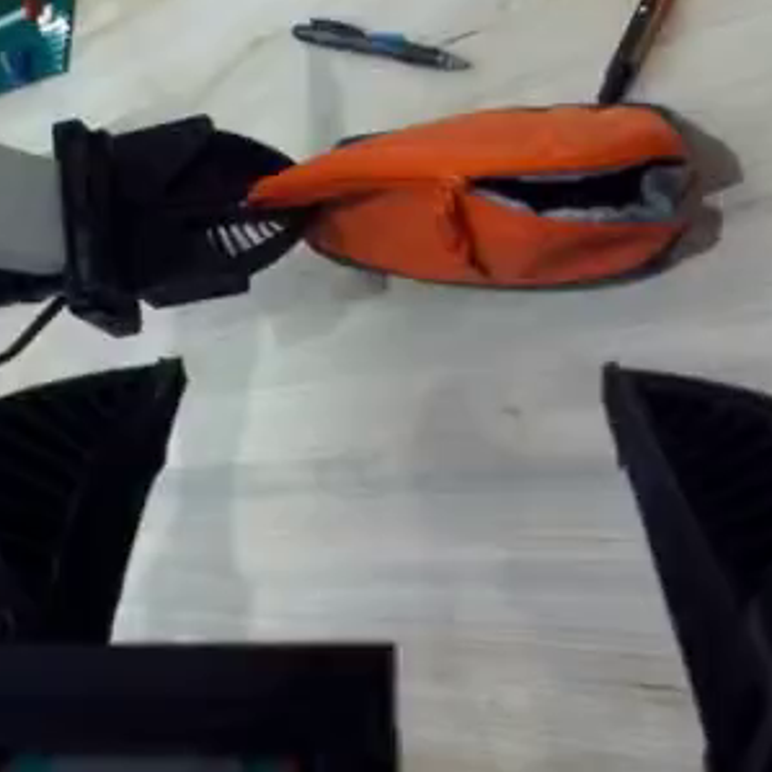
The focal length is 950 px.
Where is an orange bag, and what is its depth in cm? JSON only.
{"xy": [502, 197], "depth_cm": 39.2}
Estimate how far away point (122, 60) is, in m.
0.754
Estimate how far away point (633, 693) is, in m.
0.417
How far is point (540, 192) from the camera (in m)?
0.392
